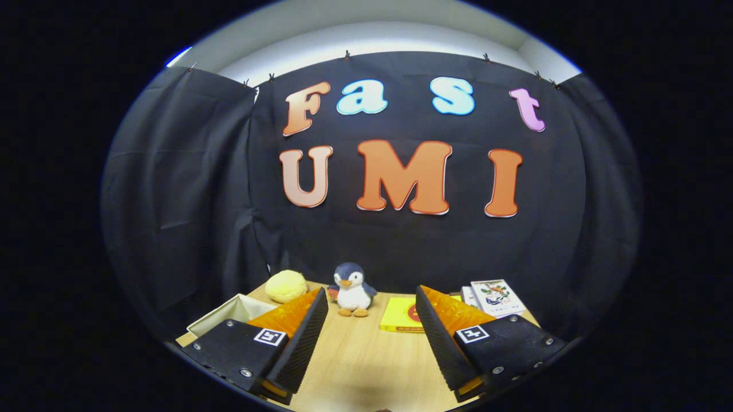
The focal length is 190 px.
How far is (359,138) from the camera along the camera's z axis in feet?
2.41

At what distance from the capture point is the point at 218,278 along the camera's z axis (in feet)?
2.42

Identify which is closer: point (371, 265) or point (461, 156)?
point (461, 156)

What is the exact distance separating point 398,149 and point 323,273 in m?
0.78

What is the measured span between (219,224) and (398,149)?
1002 mm

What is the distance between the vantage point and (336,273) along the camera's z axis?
0.58 m

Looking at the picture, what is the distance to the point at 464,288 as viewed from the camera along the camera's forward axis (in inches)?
23.75

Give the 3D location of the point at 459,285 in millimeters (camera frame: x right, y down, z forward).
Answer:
(384, 363, 705)

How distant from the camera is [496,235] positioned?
63.3 centimetres

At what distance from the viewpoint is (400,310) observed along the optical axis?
1.776 feet

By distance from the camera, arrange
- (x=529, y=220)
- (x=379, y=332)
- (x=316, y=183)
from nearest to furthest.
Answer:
(x=379, y=332), (x=529, y=220), (x=316, y=183)

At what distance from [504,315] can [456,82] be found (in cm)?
102.8

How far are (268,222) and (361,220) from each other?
1.939ft

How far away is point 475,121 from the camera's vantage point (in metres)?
0.58

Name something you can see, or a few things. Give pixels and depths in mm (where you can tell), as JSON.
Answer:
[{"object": "bench", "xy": [366, 366]}, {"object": "toy penguin", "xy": [353, 289], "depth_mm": 579}, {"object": "open white box", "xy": [229, 313]}]

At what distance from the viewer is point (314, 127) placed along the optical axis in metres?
0.80

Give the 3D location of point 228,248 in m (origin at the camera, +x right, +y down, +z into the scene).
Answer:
(-0.811, 0.224, 0.823)

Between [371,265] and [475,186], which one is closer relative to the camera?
[475,186]
